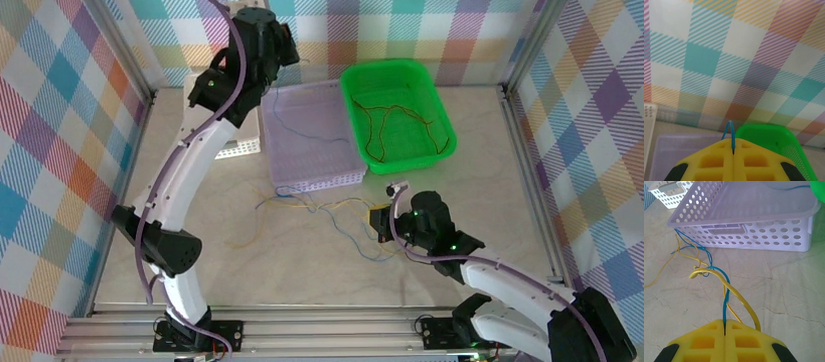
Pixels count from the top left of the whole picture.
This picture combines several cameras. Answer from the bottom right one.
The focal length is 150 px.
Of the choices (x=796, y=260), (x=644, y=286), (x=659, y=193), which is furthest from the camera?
(x=659, y=193)

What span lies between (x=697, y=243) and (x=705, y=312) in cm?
14.7

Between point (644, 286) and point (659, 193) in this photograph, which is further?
point (659, 193)

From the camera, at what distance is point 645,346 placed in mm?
252

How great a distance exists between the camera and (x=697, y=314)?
247 millimetres

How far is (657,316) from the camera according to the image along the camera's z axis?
0.908 ft

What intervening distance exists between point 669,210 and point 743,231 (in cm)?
39.3

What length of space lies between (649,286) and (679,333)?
15.6cm

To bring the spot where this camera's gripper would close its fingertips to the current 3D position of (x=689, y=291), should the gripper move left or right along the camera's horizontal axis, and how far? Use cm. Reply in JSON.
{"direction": "left", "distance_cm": 8.0}

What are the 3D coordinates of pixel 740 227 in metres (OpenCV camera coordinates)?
(0.007, -0.062, 0.209)

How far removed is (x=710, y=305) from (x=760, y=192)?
28.0 centimetres

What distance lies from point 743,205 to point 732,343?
33.8cm

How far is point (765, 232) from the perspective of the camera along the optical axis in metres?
0.214

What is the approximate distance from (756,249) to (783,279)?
0.076 metres

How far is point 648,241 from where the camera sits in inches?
17.62

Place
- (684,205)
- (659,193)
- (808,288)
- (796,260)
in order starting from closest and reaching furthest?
(808,288) < (796,260) < (684,205) < (659,193)

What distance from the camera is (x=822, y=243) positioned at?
23.0 cm

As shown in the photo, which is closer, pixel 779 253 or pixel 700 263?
pixel 779 253

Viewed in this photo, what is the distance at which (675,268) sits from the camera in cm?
32.9

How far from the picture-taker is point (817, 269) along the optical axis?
0.213 metres

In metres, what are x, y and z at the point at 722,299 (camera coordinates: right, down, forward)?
(-0.020, 0.047, 0.243)

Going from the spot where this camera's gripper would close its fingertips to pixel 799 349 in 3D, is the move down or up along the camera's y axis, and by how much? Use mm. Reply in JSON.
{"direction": "down", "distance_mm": 53}

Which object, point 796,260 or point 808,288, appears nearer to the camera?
point 808,288

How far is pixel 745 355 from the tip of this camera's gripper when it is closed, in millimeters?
35

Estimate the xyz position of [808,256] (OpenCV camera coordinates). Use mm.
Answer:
(109, -23, 228)

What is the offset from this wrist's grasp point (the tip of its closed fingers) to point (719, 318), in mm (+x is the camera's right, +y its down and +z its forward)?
(-17, 38, 136)

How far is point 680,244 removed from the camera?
14.56 inches
